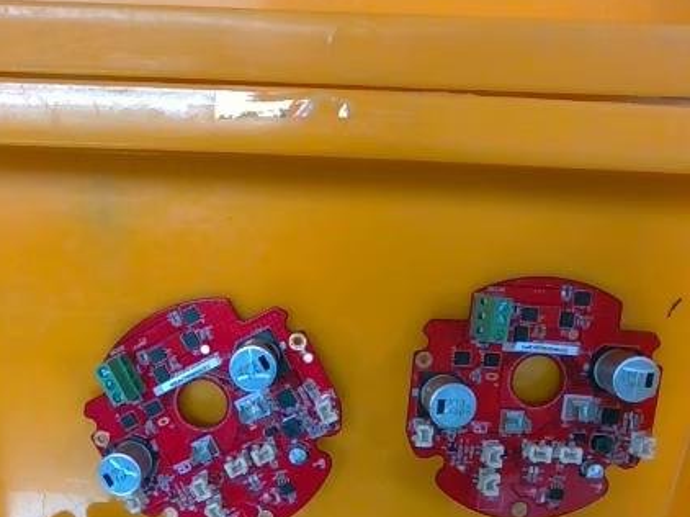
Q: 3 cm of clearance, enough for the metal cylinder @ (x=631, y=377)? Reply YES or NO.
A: YES
